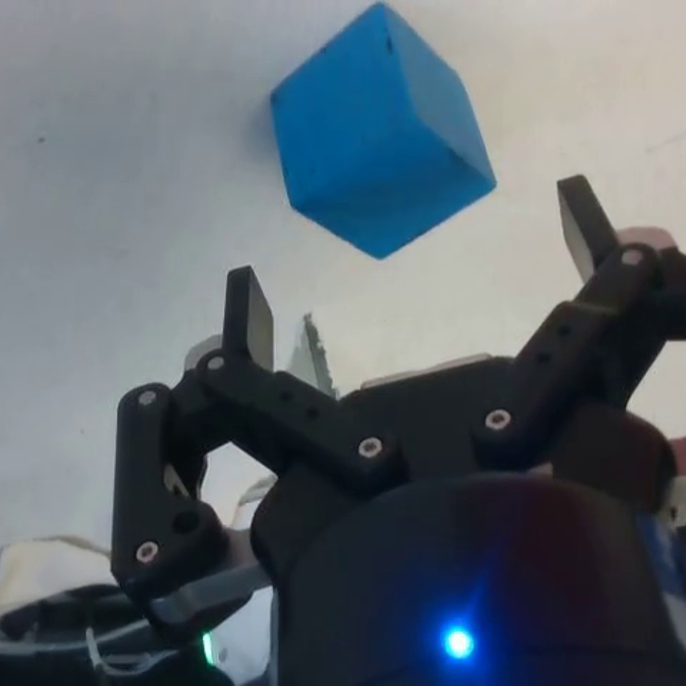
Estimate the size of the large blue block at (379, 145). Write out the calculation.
Real size ≈ 6.8 cm
Opposite edges: (308, 60), (442, 220)
Size in pixels = √((442 - 308)² + (220 - 60)²) = 209 px
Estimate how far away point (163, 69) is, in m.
0.284
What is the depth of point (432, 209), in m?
0.281
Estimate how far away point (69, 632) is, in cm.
74.8
